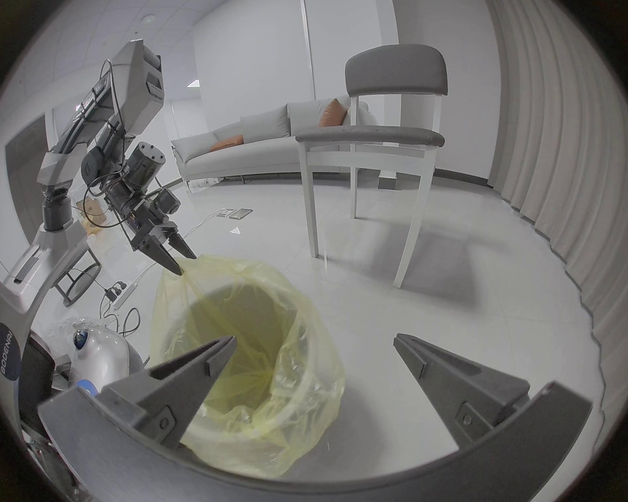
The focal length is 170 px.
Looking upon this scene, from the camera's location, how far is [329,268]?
2.053 ft

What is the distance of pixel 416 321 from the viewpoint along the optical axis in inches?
16.49

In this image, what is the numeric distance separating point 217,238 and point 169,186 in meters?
3.242

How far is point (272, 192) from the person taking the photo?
1.397 m

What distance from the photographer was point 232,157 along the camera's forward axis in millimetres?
1549

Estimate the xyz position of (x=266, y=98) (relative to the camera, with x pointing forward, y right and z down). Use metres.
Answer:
(1.683, -0.592, -1.925)

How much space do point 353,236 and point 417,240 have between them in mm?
299

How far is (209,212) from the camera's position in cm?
122.5

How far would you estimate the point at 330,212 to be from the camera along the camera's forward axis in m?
0.994

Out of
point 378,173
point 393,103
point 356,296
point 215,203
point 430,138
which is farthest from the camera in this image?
point 378,173

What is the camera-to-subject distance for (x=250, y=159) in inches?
57.99

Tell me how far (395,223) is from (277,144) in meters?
1.174

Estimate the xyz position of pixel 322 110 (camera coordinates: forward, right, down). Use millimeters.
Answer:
(1380, 81, -1351)

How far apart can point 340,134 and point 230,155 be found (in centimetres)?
169.7

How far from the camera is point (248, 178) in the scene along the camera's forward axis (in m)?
1.885

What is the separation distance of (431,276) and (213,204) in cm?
163.5

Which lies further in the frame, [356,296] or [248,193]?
[248,193]

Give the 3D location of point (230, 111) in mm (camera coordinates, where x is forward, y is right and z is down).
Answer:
(1926, -1219, -2031)

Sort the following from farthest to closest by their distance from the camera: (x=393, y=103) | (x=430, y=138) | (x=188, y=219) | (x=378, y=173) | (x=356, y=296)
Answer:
(x=378, y=173) → (x=188, y=219) → (x=393, y=103) → (x=356, y=296) → (x=430, y=138)

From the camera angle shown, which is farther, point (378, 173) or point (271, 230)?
point (378, 173)

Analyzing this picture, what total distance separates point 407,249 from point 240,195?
4.773 ft

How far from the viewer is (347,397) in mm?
297

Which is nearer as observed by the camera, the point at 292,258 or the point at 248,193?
the point at 292,258
